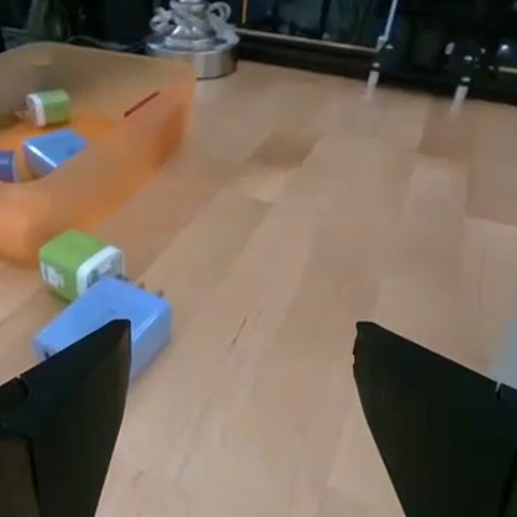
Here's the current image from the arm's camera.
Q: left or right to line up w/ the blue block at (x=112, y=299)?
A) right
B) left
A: B) left
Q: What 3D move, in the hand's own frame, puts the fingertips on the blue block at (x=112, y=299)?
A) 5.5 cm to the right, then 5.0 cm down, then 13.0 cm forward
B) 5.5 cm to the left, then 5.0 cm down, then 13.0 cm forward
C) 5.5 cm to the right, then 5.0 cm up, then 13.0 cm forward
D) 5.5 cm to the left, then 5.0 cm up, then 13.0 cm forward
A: B) 5.5 cm to the left, then 5.0 cm down, then 13.0 cm forward
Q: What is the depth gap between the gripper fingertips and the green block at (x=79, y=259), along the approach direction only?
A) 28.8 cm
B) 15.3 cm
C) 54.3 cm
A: B) 15.3 cm
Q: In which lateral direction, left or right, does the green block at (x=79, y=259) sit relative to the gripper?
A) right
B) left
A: B) left
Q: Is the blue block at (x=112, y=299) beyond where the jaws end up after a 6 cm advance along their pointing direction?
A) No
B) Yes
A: B) Yes
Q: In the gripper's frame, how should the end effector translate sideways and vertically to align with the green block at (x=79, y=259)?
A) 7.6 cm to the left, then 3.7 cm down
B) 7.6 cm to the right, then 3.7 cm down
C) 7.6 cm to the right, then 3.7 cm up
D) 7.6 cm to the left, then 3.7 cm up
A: A) 7.6 cm to the left, then 3.7 cm down
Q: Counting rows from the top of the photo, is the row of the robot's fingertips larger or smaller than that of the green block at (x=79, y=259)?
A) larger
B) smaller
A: A) larger
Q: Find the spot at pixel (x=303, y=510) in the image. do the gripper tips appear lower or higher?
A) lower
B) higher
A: B) higher
